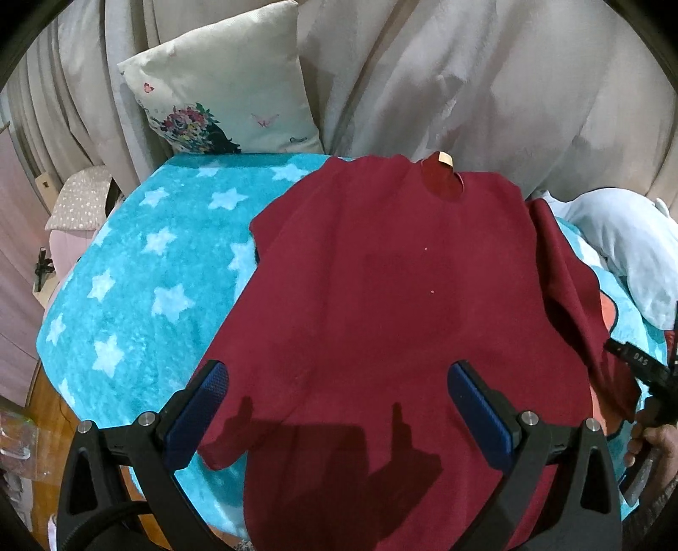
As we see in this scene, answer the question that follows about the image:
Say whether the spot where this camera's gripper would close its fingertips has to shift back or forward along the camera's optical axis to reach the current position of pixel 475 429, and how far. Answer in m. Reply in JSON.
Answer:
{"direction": "back", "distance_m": 0.053}

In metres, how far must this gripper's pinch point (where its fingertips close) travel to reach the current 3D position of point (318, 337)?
0.068

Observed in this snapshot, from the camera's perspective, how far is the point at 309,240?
22.7 cm

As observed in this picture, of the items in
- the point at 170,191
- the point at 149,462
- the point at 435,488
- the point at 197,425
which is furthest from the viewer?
the point at 170,191

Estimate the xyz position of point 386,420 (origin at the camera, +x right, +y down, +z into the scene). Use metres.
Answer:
(0.035, 0.098, 0.168)

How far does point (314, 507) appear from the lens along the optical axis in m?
0.127

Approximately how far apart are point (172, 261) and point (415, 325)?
278mm

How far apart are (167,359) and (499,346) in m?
0.314

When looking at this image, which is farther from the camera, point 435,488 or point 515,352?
point 515,352

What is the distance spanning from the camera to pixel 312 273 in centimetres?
21.3

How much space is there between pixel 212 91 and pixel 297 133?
16.2 centimetres

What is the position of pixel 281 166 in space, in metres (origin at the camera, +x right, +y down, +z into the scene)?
(-0.092, -0.191, 0.384)

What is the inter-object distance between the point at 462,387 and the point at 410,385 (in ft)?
0.318

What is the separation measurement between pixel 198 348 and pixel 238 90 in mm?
332

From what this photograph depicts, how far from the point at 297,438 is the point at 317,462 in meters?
0.022

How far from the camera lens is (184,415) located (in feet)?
0.222

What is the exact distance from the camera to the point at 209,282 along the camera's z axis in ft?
0.836

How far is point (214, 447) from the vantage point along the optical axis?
0.137 metres

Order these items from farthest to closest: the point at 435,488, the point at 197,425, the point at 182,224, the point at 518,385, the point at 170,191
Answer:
the point at 170,191, the point at 182,224, the point at 518,385, the point at 435,488, the point at 197,425

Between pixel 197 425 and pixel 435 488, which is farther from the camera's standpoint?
pixel 435 488

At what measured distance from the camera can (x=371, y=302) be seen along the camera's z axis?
222 millimetres

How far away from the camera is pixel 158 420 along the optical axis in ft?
0.198

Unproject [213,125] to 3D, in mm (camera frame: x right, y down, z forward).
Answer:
(-198, -252, 323)

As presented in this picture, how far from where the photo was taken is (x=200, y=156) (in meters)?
0.419

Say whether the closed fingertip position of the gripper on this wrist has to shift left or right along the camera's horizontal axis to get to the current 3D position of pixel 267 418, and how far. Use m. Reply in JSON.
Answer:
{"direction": "left", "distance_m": 0.048}

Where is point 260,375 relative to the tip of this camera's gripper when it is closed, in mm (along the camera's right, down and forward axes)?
(-53, 27, 36)

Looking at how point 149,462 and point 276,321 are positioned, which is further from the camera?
point 276,321
